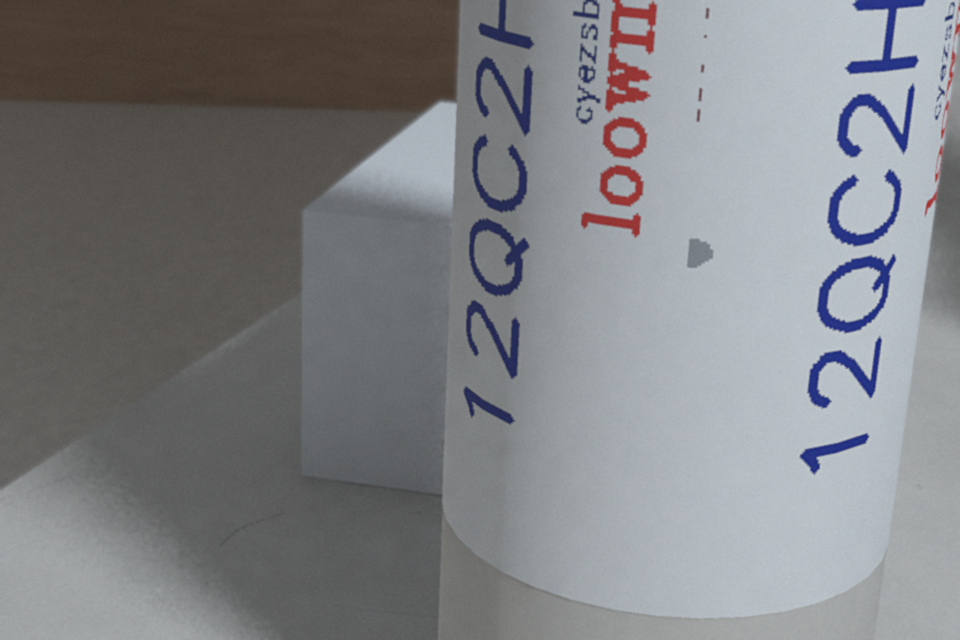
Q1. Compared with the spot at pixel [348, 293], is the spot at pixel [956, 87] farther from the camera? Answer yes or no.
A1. yes

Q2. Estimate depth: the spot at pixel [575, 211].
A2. 0.182 m

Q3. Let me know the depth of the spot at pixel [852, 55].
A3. 0.173 m

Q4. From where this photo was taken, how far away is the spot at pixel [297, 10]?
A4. 3.534 m

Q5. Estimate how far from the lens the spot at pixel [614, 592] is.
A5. 0.194 m

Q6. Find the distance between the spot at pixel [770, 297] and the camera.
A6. 0.181 m

